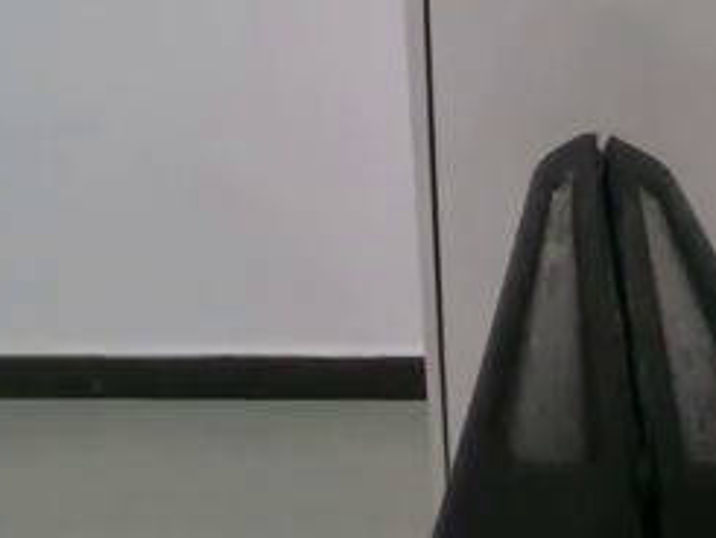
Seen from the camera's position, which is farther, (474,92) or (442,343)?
(442,343)

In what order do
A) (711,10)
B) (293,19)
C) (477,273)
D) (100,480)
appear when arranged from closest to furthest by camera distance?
(711,10) → (477,273) → (293,19) → (100,480)

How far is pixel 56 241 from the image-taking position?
0.993 metres

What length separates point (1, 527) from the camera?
106.7 centimetres

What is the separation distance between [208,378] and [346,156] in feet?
1.169

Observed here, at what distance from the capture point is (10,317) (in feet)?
3.547

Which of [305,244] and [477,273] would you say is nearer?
[477,273]

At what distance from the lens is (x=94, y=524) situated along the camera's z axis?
1.056 m

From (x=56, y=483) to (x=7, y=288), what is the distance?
0.215 metres

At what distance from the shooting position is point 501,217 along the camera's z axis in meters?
0.539

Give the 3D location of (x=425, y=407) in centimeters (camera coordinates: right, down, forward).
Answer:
(7.8, 15.6, 110.0)

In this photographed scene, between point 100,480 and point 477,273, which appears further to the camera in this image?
point 100,480

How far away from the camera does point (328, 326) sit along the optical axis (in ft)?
3.437

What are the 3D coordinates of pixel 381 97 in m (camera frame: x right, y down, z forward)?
(0.021, -0.147, 0.826)

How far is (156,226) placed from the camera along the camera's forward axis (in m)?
0.967

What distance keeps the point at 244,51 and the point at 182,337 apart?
0.381m

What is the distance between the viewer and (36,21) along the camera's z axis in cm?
81.4

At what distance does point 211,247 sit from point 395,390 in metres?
0.270

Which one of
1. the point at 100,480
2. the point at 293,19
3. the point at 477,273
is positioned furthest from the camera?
the point at 100,480

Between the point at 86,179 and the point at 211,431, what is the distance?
12.90 inches

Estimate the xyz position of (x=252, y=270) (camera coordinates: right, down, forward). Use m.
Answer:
(-0.102, 0.000, 0.999)

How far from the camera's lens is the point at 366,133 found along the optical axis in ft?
2.811

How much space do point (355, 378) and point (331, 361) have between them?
3.7 cm
